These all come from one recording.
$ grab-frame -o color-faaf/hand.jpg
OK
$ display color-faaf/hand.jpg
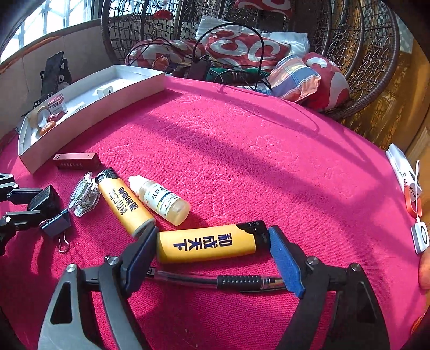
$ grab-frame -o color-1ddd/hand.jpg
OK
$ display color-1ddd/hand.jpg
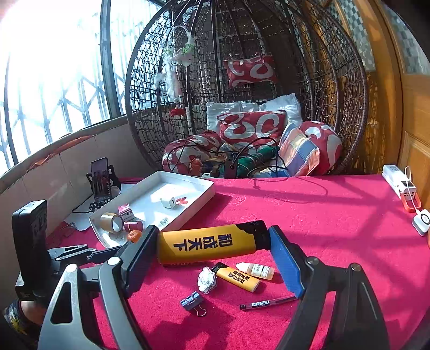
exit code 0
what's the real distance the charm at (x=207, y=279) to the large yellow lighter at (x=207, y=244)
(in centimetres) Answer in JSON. {"value_cm": 16.4}
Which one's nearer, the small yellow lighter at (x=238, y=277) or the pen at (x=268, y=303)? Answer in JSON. {"value": "pen"}
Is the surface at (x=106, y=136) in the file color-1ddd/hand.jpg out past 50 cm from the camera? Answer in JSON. {"value": true}
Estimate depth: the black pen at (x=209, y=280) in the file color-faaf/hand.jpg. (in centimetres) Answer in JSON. {"value_cm": 9.4}
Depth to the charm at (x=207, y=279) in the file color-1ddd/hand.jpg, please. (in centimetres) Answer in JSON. {"value_cm": 22.4}
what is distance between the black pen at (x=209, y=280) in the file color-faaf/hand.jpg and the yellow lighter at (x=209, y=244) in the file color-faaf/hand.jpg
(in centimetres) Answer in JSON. {"value_cm": 2.5}
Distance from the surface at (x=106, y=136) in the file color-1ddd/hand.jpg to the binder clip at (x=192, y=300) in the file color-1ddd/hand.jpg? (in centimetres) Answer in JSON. {"value_cm": 76.8}
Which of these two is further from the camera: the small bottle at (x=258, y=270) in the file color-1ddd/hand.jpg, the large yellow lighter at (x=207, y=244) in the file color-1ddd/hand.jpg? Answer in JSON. {"value": "small bottle"}
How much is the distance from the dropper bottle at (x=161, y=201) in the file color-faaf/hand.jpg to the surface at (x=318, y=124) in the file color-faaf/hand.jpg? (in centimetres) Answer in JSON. {"value_cm": 30.9}
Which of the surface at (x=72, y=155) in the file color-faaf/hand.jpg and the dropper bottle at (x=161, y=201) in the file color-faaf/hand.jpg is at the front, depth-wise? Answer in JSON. {"value": "dropper bottle at (x=161, y=201) in the file color-faaf/hand.jpg"}
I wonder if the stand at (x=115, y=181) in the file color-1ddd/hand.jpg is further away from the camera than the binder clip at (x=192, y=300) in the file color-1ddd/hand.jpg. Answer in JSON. {"value": true}
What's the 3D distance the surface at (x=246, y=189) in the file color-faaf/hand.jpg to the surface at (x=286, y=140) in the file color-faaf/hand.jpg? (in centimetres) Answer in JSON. {"value_cm": 11.1}
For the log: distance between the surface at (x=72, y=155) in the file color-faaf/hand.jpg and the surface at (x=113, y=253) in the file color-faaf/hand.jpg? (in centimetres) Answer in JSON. {"value_cm": 12.9}
